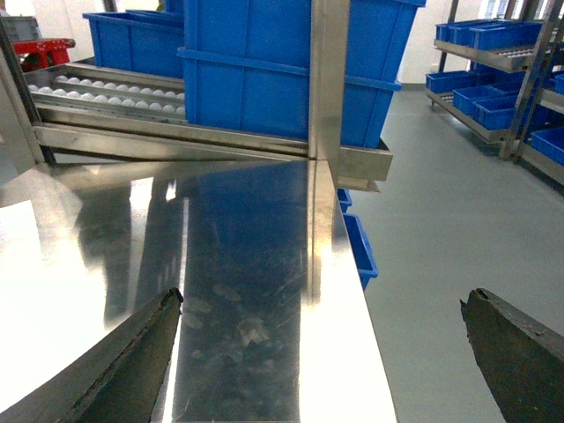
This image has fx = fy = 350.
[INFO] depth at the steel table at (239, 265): 447 millimetres
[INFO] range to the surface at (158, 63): 1178 millimetres
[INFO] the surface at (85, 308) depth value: 379 millimetres
